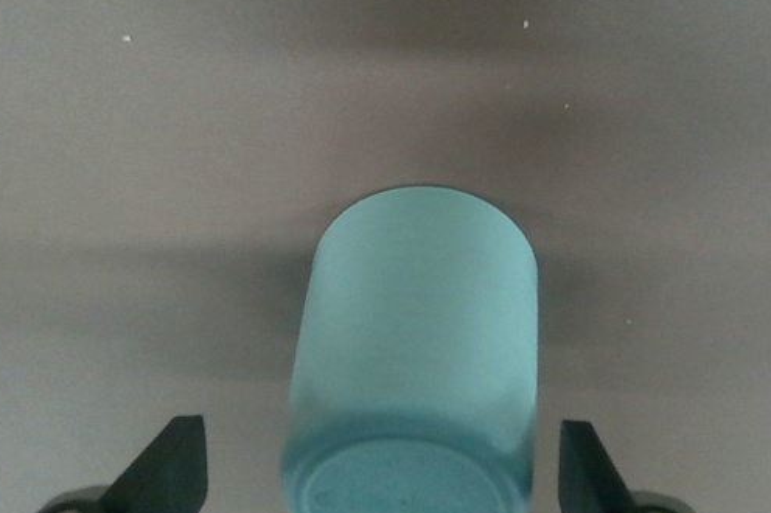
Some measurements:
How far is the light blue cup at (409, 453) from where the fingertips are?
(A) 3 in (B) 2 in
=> (B)
